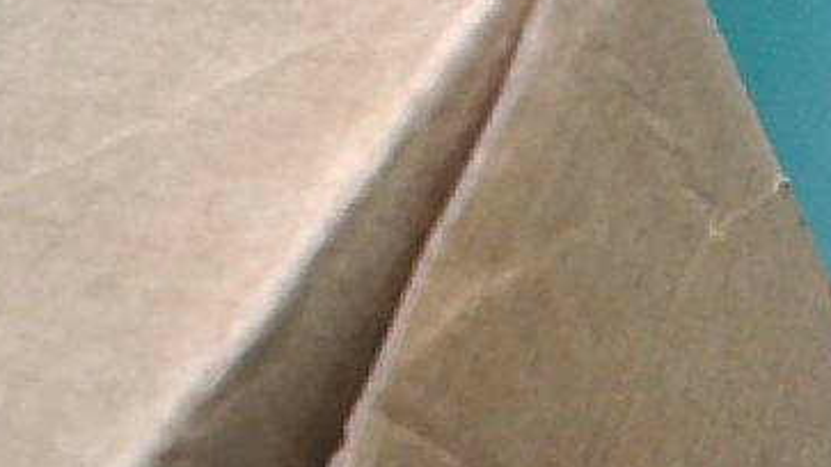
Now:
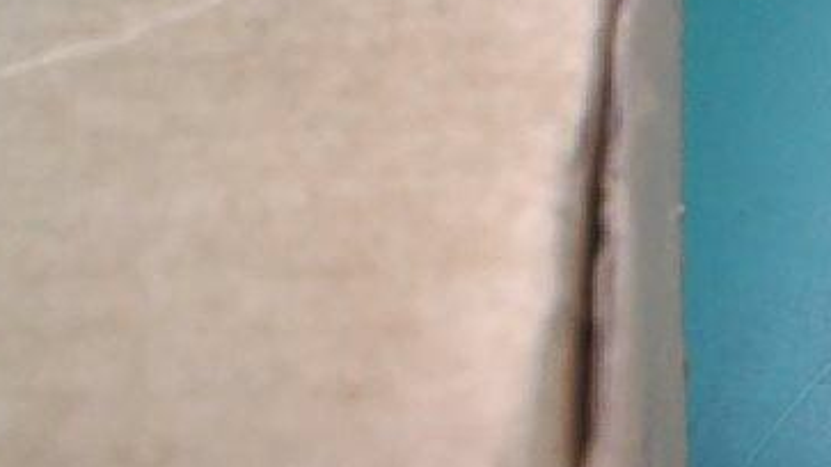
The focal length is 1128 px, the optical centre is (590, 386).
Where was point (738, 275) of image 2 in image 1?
out of view
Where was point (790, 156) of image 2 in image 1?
out of view
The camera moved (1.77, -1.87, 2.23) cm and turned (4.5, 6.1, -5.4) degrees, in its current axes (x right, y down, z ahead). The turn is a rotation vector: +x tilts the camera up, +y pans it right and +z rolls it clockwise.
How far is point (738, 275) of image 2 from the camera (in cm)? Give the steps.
Same point in image 1: out of view, so can't triangulate
Depth ~ 26.6 cm
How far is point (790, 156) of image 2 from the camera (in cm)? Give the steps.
Same point in image 1: out of view, so can't triangulate
Depth ~ 27.3 cm
